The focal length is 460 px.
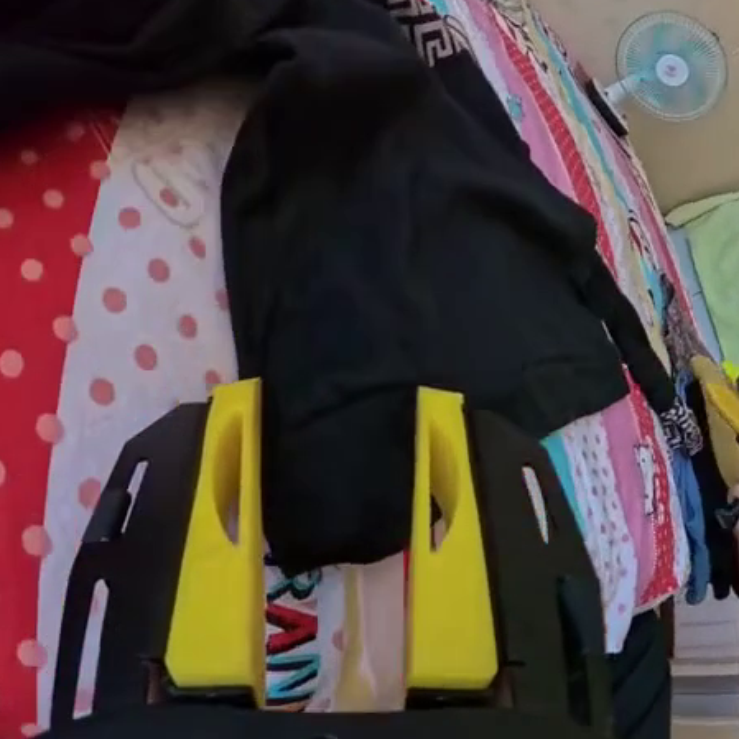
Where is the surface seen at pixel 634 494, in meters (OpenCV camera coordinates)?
(0.287, 0.130, 0.445)

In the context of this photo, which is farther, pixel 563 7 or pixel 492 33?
pixel 563 7

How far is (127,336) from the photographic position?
0.494 ft

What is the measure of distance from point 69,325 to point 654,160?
225.1 cm

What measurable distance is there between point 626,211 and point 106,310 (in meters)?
1.080

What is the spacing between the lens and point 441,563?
7.5cm

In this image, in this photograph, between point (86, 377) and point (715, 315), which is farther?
point (715, 315)

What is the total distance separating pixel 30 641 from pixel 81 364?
0.296 ft

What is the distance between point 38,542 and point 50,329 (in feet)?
0.225

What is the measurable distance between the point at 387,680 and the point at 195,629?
166 mm

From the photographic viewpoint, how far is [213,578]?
2.75 inches

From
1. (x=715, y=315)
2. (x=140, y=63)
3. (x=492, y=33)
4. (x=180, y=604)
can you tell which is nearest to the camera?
(x=180, y=604)

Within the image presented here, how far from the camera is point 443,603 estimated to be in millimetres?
69

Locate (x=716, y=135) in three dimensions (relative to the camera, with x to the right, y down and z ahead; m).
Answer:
(1.447, -0.983, 1.487)

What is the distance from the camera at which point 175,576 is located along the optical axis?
69mm

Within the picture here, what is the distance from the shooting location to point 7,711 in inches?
3.60

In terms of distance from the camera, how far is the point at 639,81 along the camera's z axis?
1204 mm

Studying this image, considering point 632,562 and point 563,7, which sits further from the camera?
point 563,7

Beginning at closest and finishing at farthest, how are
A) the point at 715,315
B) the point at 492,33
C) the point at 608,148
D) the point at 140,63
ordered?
the point at 140,63 < the point at 492,33 < the point at 608,148 < the point at 715,315

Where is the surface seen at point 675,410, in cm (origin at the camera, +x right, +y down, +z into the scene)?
(47.6, 5.7, 63.3)

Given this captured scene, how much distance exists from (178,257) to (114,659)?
154 mm

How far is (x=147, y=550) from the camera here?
0.073 metres

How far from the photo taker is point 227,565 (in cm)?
7.2
